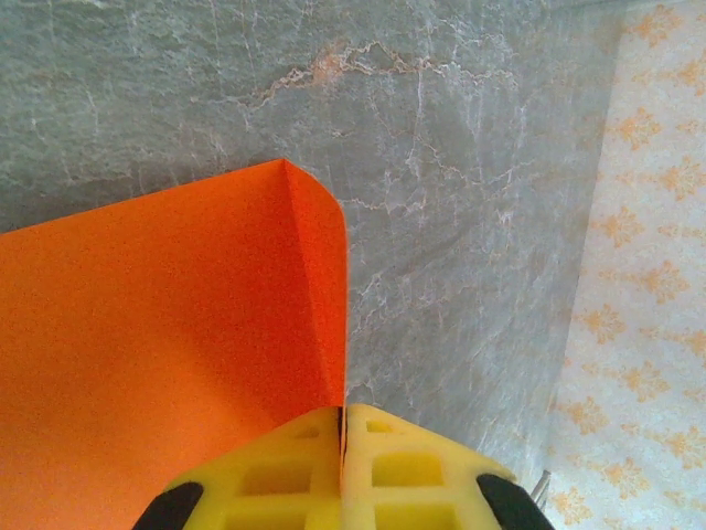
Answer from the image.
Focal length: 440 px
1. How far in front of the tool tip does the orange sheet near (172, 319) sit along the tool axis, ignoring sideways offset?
0.020 m
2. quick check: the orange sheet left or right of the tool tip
left
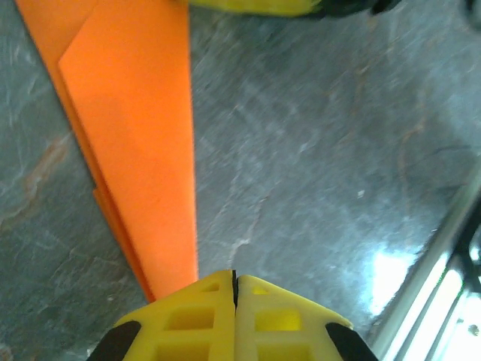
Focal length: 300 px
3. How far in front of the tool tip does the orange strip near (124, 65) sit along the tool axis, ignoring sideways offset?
0.054 m
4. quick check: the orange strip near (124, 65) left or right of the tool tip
left
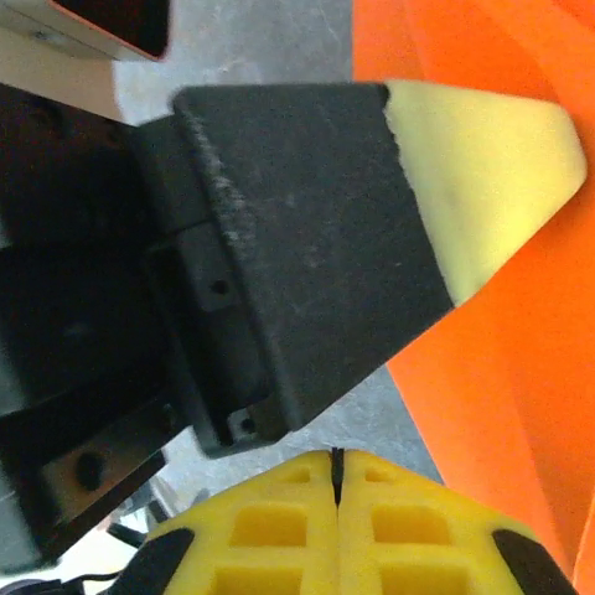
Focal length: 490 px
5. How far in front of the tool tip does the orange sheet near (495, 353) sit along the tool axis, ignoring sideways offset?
0.029 m
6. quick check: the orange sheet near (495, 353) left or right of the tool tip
right
